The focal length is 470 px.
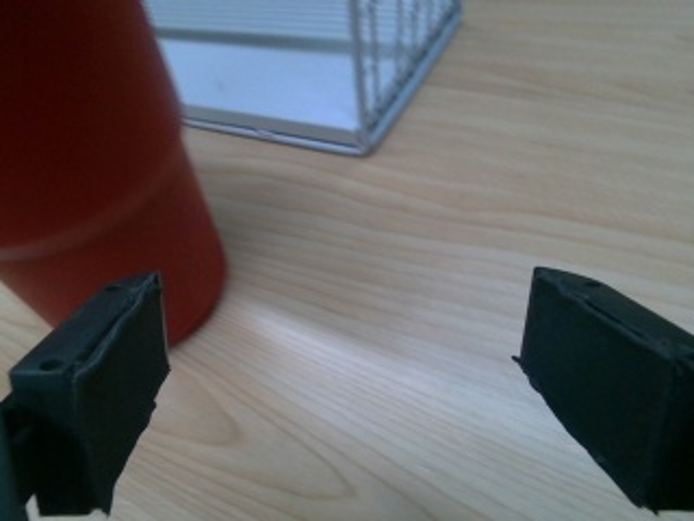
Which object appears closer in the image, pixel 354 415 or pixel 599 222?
pixel 354 415

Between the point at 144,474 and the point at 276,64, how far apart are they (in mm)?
238

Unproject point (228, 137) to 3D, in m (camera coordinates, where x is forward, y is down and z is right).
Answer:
(0.261, -0.069, -0.067)

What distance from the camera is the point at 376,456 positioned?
0.464 ft

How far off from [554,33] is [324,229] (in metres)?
0.20

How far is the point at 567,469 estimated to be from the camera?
13.6 cm

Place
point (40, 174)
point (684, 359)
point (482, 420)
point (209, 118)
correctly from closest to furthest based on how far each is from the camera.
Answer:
point (684, 359), point (40, 174), point (482, 420), point (209, 118)

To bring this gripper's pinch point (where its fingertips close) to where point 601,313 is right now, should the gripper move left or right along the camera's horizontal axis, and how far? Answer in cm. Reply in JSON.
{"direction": "right", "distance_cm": 4.2}

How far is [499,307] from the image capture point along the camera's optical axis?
0.17 metres

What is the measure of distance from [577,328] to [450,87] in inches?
8.51

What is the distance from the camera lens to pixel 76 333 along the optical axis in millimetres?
67

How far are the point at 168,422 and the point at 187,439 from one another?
1.0 centimetres

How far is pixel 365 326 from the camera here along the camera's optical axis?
0.562ft

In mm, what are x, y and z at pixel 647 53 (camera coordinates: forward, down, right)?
(270, -112, 162)

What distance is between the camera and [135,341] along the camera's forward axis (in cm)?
7.7

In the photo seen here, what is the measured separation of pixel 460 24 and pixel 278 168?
0.17m

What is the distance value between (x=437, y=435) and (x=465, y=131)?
0.509 feet

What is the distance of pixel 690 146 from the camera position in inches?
8.55

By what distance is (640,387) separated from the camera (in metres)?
0.07

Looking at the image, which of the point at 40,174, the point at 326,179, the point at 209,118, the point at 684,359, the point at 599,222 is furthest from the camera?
the point at 209,118

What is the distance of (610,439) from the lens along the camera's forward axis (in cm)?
7.7

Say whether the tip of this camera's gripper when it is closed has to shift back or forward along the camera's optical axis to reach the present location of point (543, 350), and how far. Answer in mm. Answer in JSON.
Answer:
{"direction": "back", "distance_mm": 21}

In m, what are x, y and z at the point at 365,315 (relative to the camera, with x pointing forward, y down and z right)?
(0.175, 0.020, 0.006)

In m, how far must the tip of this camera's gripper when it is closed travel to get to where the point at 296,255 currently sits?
0.09

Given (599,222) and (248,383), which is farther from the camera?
(599,222)

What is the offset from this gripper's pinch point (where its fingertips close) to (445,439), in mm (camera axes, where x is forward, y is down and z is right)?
(30, 47, 31)
